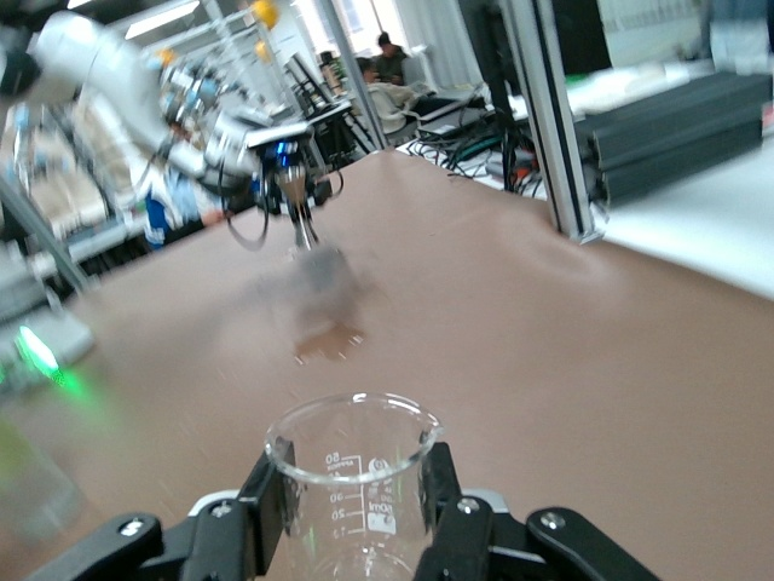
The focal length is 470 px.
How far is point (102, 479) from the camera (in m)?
0.58
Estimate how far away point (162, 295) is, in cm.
117.4
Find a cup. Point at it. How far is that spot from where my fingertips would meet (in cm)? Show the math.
Where the fingertips would meet: at (359, 463), depth ≈ 16.4 cm
Cup: at (347, 453), depth ≈ 16.5 cm
Forward = object depth - fingertip depth = 16.5 - 16.4 = 0.1 cm
Right of the fingertips ≈ -0.4 cm
Down from the fingertips ≈ -0.3 cm
Distance = sqrt(forward^2 + right^2 + down^2) = sqrt(0.1^2 + (-0.4)^2 + (-0.3)^2) = 0.5 cm
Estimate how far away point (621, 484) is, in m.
0.34
